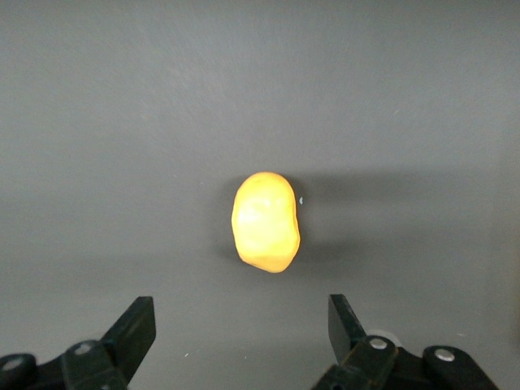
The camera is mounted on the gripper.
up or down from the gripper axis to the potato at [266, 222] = up
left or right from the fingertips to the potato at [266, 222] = right
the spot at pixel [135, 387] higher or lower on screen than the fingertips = lower
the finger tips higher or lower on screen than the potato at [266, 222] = lower
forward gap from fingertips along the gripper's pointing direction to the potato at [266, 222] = 10.6 centimetres
